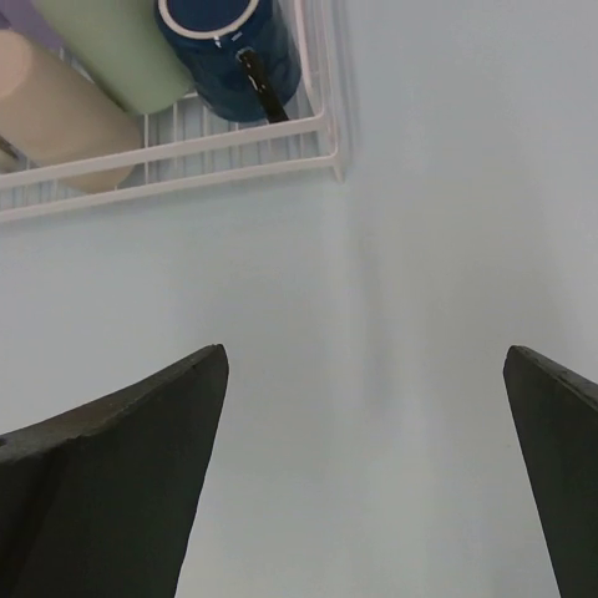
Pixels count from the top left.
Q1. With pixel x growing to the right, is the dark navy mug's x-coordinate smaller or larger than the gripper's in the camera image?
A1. smaller

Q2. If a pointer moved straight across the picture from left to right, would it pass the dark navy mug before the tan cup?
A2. no

